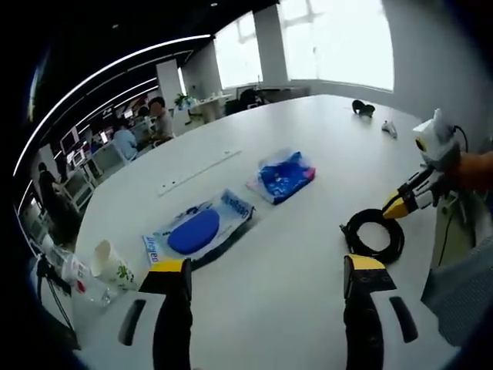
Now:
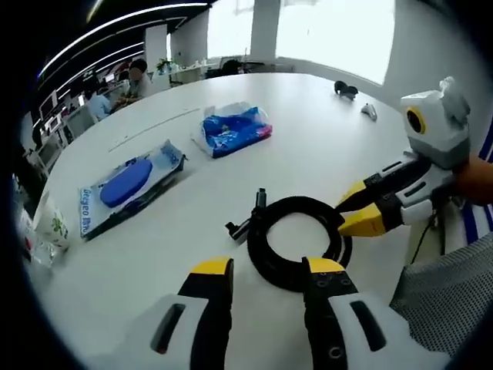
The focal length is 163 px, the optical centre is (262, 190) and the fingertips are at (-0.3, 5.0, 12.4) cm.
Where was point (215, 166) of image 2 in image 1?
[278, 212]
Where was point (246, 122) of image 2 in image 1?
[294, 167]
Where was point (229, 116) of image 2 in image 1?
[278, 164]
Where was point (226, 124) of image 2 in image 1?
[278, 172]
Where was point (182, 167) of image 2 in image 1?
[251, 216]
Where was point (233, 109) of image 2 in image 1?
[279, 157]
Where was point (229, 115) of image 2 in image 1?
[278, 163]
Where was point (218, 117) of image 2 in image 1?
[270, 167]
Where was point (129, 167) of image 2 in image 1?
[193, 217]
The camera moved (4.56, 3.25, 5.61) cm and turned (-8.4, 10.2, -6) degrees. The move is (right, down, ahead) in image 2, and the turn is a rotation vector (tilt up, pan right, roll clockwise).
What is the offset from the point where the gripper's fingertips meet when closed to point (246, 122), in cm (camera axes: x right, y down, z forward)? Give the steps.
Match in image 1: (294, 167)
Lens distortion: small
With the camera's turn undone = (294, 167) rotated by (8.4, -10.2, 6) degrees = (269, 145)
Parallax in x = 269 − 246 = 23 px
Pixels from centre = 269 − 262 = 7 px
Depth = (focal length × move right − pixels from centre × move ahead) ÷ parallax = (163 × 4.56 − 7 × 5.61) ÷ 23 = (743.28 − 39.27) ÷ 23 = 704.01 ÷ 23 = 30.6 cm
Right of the camera ≈ -3.1 cm
Down from the camera ≈ -13.6 cm
Offset = (right, down, depth) − fingertips = (-3.1, -13.6, 30.6) − (-0.3, 5.0, 12.4) = (-2.8, -18.6, 18.2) cm
Between the fingers? no
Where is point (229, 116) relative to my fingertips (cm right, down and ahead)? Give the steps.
Match in image 1: (278, 164)
Lens distortion: too large to triangulate
Estimated depth ≈ 27.8 cm
Right of the camera ≈ -6.1 cm
Down from the camera ≈ -13.7 cm
Offset = (right, down, depth) − fingertips = (-6.1, -13.7, 27.8) − (-0.3, 5.0, 12.4) = (-5.8, -18.7, 15.4) cm
Between the fingers? no
